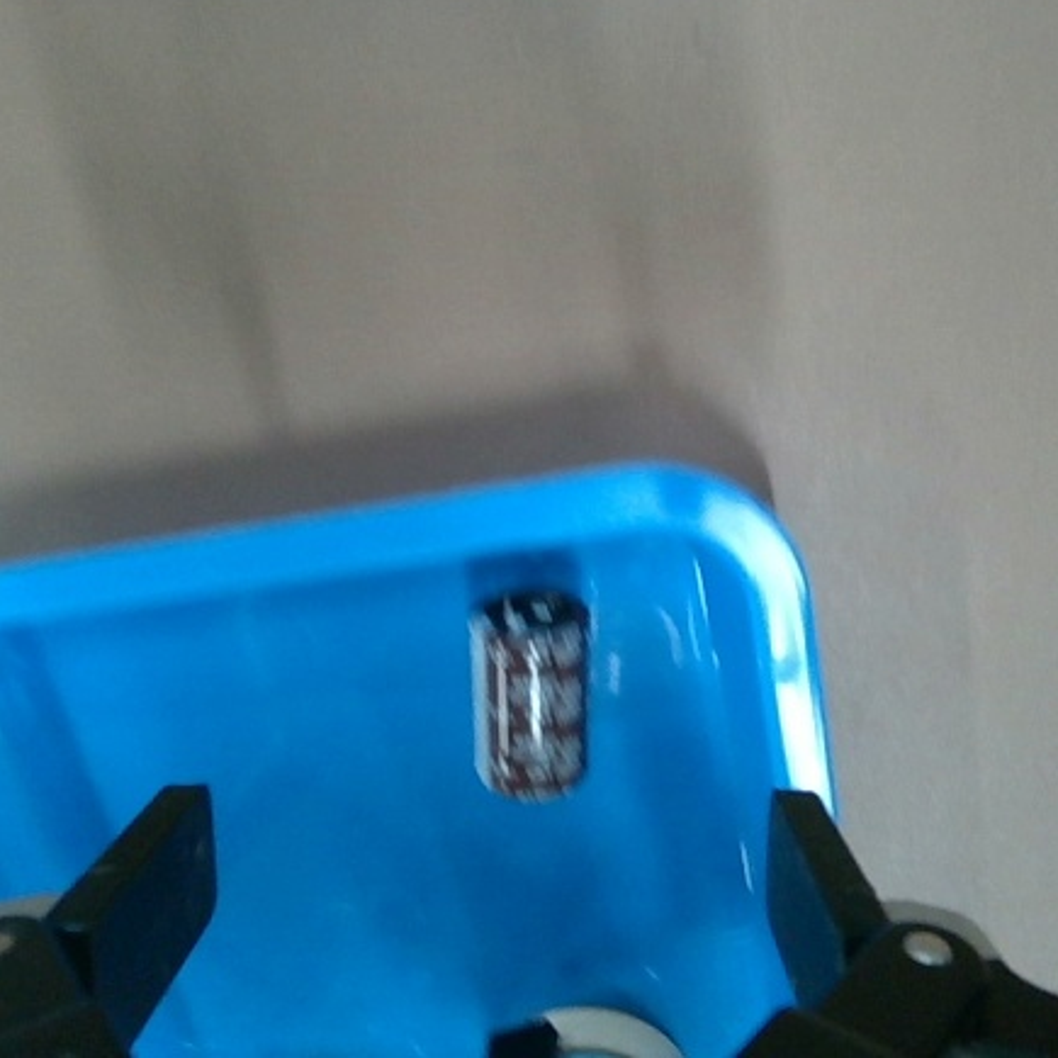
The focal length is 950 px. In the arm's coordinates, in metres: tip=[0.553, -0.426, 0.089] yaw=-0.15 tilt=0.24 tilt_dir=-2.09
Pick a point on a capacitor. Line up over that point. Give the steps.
Capacitor: pixel (531, 689)
Where the gripper would land: (530, 657)
Gap right in the picture ≈ 0.000 m
Gap up in the picture ≈ -0.009 m
Picture right, in the arm's axes = (cos(yaw), sin(yaw)) = (cos(-0.15), sin(-0.15)) = (0.989, -0.149)
Picture up, in the arm's axes = (-sin(yaw), cos(yaw)) = (0.149, 0.989)
Move = gap right × picture right + gap up × picture up = 0.000 × (0.989, -0.149) + (-0.009) × (0.149, 0.989) = (-0.001, -0.009) m
New position = tip + move = (0.553, -0.426) + (-0.001, -0.009) = (0.552, -0.435) m
Length of the move = √((-0.001)² + (-0.009)²) = 0.009 m
Lined up before the move (within 0.02 m)? 0.009 < 0.02, so yes
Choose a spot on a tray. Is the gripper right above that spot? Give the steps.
Tray: pixel (130, 694)
Where the gripper would land: (530, 657)
Gap right in the picture ≈ -0.121 m
Gap up in the picture ≈ -0.030 m
Picture right, in the arm's axes = (cos(yaw), sin(yaw)) = (cos(-0.15), sin(-0.15)) = (0.989, -0.149)
Picture up, in the arm's axes = (-sin(yaw), cos(yaw)) = (0.149, 0.989)
Move = gap right × picture right + gap up × picture up = -0.121 × (0.989, -0.149) + (-0.030) × (0.149, 0.989) = (-0.124, -0.012) m
New position = tip + move = (0.553, -0.426) + (-0.124, -0.012) = (0.429, -0.438) m
Length of the move = √((-0.124)² + (-0.012)²) = 0.125 m
Lined up (within 0.02 m)? 0.125 ≥ 0.02, so no
